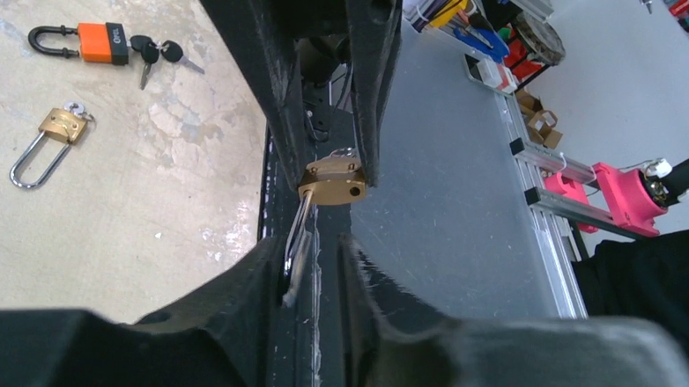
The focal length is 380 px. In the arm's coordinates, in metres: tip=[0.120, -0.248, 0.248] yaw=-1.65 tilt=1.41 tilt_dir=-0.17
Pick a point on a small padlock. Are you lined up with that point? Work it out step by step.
Small padlock: at (64, 123)
Going straight down, the gripper lands at: (186, 335)
Gap right in the image ≈ -0.144 m
Gap up in the image ≈ 0.166 m
Image right, in the arm's axes = (cos(yaw), sin(yaw)) = (cos(-1.65), sin(-1.65)) = (-0.079, -0.997)
Image up, in the arm's axes = (-sin(yaw), cos(yaw)) = (0.997, -0.079)
Move = gap right × image right + gap up × image up = -0.144 × (-0.079, -0.997) + 0.166 × (0.997, -0.079) = (0.177, 0.130) m
Target = tip + move = (0.120, -0.248) + (0.177, 0.130) = (0.297, -0.118) m
Length of the move = √(0.177² + 0.130²) = 0.220 m
Lined up (within 0.02 m)? 0.220 ≥ 0.02, so no
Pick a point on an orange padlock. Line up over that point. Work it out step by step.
Orange padlock: at (103, 39)
Going straight down, the gripper lands at: (186, 335)
Gap right in the image ≈ -0.143 m
Gap up in the image ≈ 0.274 m
Image right, in the arm's axes = (cos(yaw), sin(yaw)) = (cos(-1.65), sin(-1.65)) = (-0.079, -0.997)
Image up, in the arm's axes = (-sin(yaw), cos(yaw)) = (0.997, -0.079)
Move = gap right × image right + gap up × image up = -0.143 × (-0.079, -0.997) + 0.274 × (0.997, -0.079) = (0.284, 0.121) m
Target = tip + move = (0.120, -0.248) + (0.284, 0.121) = (0.404, -0.127) m
Length of the move = √(0.284² + 0.121²) = 0.309 m
Already lined up (within 0.02 m)? 0.309 ≥ 0.02, so no
